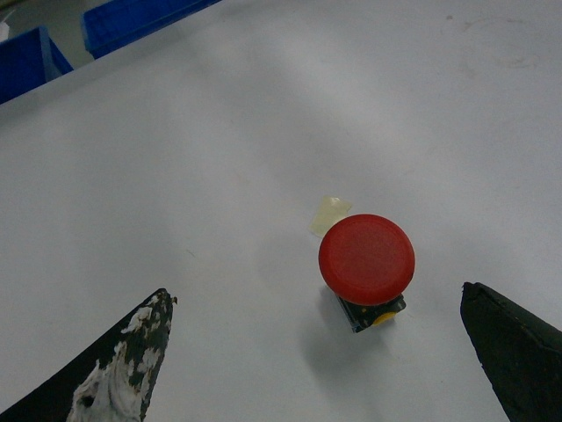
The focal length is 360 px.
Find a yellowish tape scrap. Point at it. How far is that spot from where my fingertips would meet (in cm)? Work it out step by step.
Where the fingertips would meet: at (320, 299), depth ≈ 10.0 cm
Yellowish tape scrap: at (329, 214), depth ≈ 23.4 cm
Ahead = object depth - fingertip depth = 23.4 - 10.0 = 13.4 cm
Right of the fingertips ≈ 1.8 cm
Down from the fingertips ≈ -2.6 cm
Distance = √(ahead² + right² + down²) = √(13.4² + 1.8² + (-2.6)²) = 13.8 cm
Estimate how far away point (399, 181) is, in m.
0.238
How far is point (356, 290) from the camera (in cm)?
13.6
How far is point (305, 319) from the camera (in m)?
0.203
